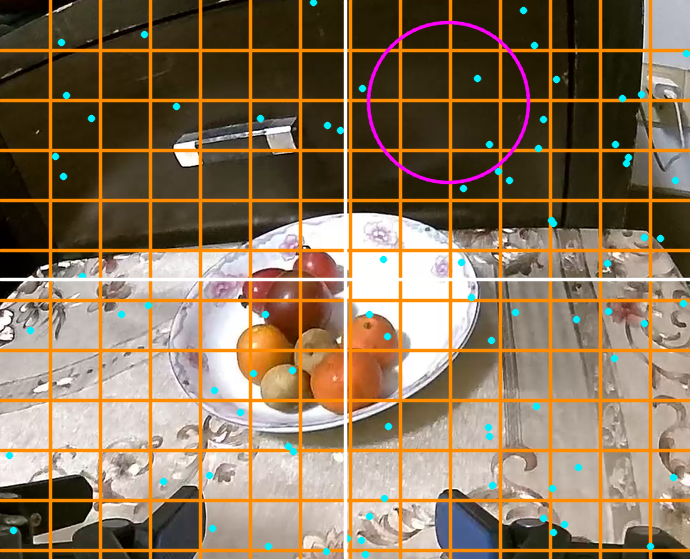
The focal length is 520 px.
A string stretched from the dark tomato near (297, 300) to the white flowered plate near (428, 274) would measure 9 cm.
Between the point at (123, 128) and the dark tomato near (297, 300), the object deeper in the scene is the point at (123, 128).
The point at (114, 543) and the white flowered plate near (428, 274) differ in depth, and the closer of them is the point at (114, 543).
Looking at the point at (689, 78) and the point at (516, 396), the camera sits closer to the point at (516, 396).
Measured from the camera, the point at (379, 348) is 27 cm away.
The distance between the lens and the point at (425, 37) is 30 cm.
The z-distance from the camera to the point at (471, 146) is 34 cm.
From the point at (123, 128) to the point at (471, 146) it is 26 cm.
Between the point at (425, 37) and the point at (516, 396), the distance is 22 cm.
